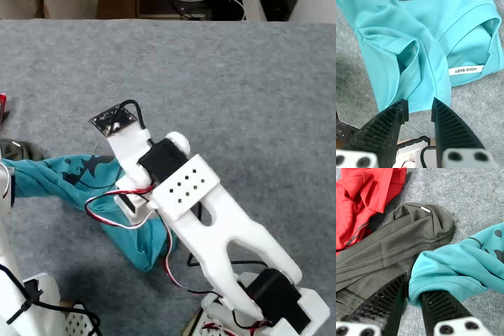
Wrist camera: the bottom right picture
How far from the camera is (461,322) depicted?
0.077 metres

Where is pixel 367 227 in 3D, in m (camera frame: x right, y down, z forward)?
(-0.091, -0.043, 0.277)

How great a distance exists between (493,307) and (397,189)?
224mm

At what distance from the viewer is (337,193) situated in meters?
0.232

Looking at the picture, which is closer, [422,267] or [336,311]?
[422,267]

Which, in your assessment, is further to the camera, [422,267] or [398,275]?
[398,275]

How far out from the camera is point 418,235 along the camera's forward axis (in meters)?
0.232

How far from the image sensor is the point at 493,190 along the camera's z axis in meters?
0.235

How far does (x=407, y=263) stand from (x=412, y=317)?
0.085m

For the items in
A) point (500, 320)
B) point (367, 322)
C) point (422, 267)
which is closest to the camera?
point (367, 322)

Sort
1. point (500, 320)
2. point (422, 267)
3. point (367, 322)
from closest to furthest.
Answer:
point (367, 322) < point (422, 267) < point (500, 320)

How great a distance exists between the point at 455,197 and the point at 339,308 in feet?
0.768

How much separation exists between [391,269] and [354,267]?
0.164 feet

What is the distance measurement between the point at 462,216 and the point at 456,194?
37mm

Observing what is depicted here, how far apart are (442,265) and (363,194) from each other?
7.20 inches

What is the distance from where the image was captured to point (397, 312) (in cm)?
9.8

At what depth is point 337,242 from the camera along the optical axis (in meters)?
0.232

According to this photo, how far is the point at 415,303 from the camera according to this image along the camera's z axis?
117mm

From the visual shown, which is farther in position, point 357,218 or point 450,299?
point 357,218

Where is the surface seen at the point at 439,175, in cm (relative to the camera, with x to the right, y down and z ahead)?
(3.2, -12.4, 25.7)

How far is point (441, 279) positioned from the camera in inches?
4.49

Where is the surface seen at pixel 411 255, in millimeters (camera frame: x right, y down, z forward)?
(-12, 6, 236)

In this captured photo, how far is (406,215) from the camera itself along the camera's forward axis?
0.771 ft
